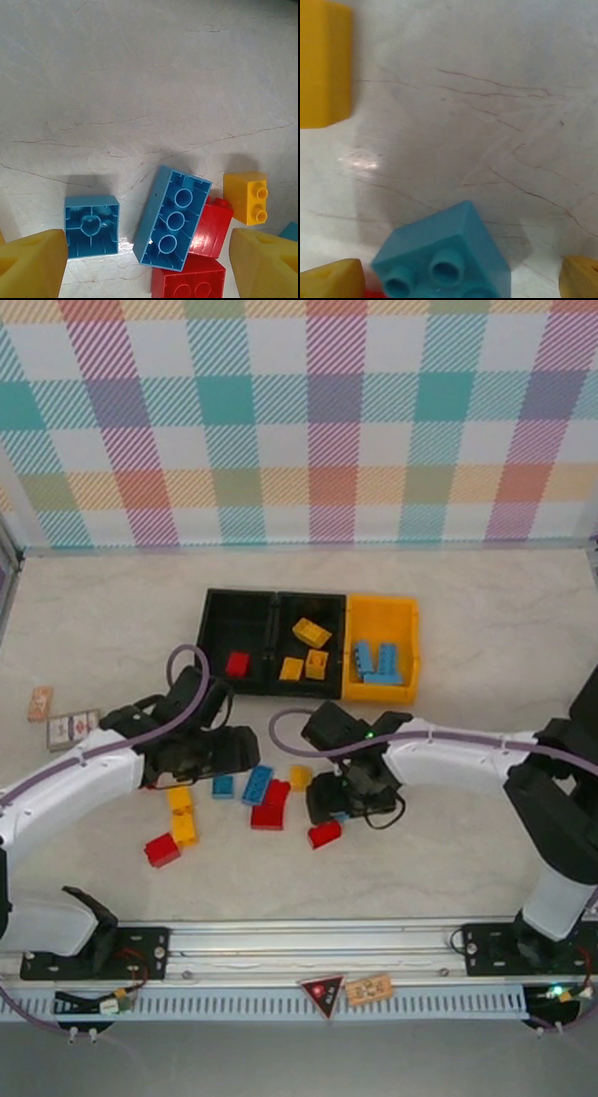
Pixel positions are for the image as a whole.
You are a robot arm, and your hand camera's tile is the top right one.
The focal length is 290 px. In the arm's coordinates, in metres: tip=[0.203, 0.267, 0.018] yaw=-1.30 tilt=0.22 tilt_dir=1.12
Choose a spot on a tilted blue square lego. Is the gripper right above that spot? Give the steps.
Tilted blue square lego: at (446, 278)
Where the gripper would land: (460, 273)
Offset right in the picture ≈ -0.001 m
Offset up in the picture ≈ 0.010 m
Picture right, in the arm's axes = (cos(yaw), sin(yaw)) = (cos(-1.30), sin(-1.30)) = (0.267, -0.964)
Picture up, in the arm's axes = (-sin(yaw), cos(yaw)) = (0.964, 0.267)
Move = offset right × picture right + offset up × picture up = -0.001 × (0.267, -0.964) + 0.010 × (0.964, 0.267) = (0.009, 0.004) m
Target = tip + move = (0.203, 0.267) + (0.009, 0.004) = (0.212, 0.271) m
Distance to move = √(0.009² + 0.004²) = 0.010 m
Lined up (within 0.02 m)? 0.010 < 0.02, so yes
